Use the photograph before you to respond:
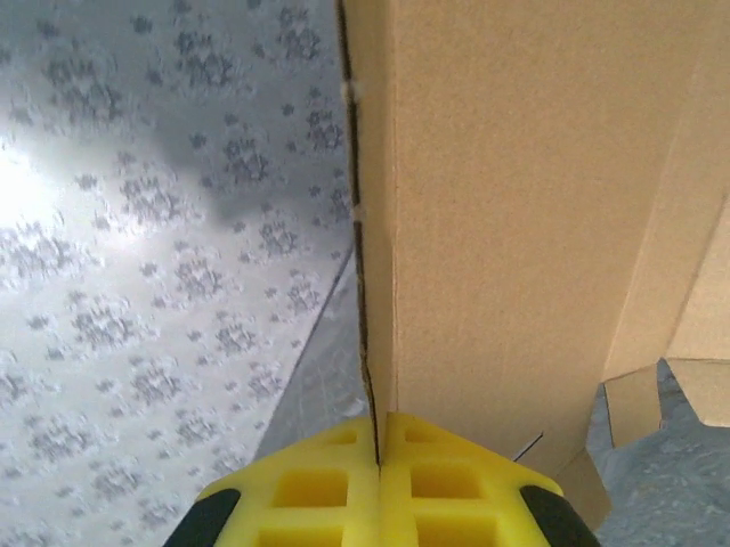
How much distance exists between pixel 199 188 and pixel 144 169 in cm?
4.6

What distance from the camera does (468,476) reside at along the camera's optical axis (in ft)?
0.23

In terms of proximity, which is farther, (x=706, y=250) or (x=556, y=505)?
(x=706, y=250)

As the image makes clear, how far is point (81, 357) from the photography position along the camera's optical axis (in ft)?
1.22

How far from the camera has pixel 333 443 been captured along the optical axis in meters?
0.08

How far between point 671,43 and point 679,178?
62 mm

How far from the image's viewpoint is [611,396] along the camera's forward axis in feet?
0.77

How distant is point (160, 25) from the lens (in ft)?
1.02

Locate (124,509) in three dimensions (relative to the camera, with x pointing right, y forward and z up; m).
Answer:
(-0.261, 0.470, -0.251)

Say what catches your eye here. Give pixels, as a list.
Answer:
- upright cardboard panel (514, 228)

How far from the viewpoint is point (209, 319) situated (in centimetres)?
44.0

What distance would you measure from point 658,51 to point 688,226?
0.09m

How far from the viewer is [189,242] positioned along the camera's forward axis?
0.39 m

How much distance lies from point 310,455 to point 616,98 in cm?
14.2

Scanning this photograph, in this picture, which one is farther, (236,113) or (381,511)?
(236,113)

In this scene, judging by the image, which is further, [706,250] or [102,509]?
[102,509]

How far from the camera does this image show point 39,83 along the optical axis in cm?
28.3

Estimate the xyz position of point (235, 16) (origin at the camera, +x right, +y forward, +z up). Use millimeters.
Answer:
(-104, 341, 198)
